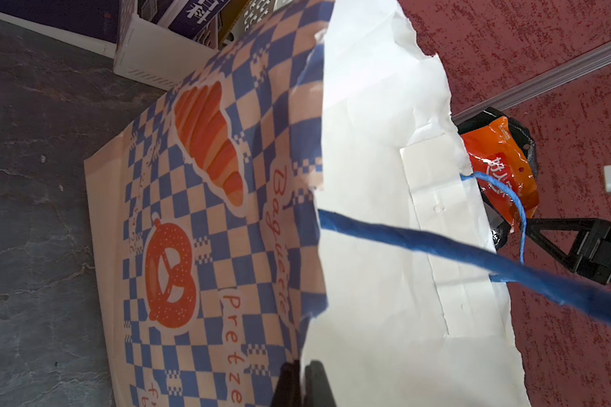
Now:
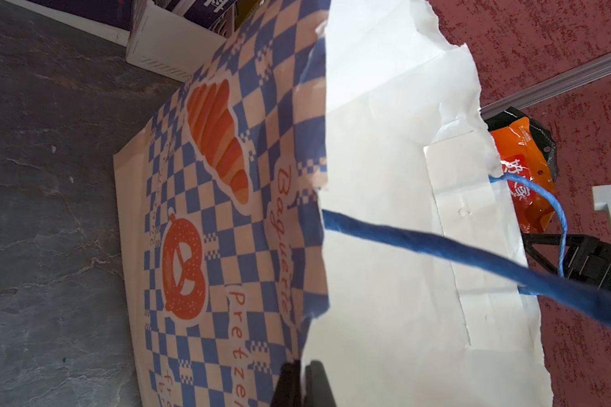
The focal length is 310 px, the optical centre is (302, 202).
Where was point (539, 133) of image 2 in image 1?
[518, 132]
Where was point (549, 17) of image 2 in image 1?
[524, 20]
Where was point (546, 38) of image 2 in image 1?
[523, 41]
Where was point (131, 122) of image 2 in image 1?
[119, 131]
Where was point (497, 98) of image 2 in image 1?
[481, 99]
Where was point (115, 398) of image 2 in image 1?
[107, 401]
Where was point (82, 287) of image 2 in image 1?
[73, 292]
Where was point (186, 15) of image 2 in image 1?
[171, 27]
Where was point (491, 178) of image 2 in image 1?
[462, 177]
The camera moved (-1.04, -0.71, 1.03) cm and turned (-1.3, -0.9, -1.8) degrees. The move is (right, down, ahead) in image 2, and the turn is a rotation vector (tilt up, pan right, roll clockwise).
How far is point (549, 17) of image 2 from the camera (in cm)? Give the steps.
In image 1: (524, 20)
Lens distortion: small, but non-square pixels can throw off triangulation
Estimated depth ≈ 61.7 cm
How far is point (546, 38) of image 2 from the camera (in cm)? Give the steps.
In image 1: (523, 41)
Lens distortion: small, but non-square pixels can throw off triangulation
Estimated depth ≈ 66.9 cm
